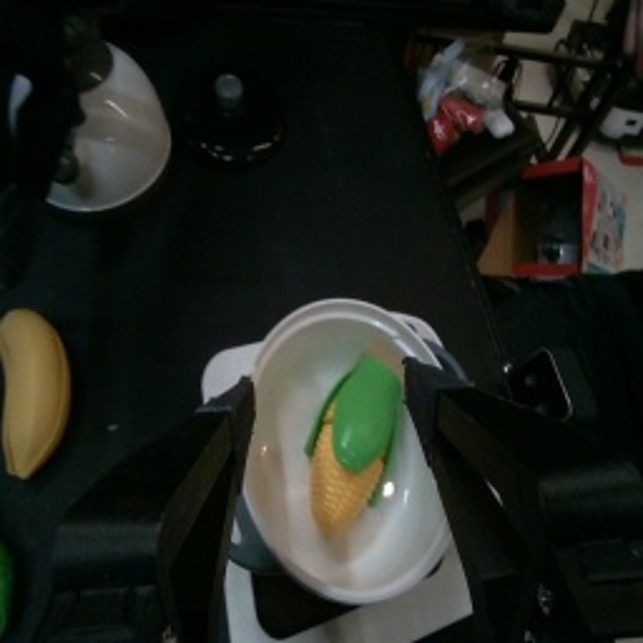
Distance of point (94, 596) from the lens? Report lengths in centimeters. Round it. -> About 7 cm
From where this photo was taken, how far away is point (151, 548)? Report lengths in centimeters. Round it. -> About 7 cm
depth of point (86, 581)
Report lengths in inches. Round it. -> About 3 in
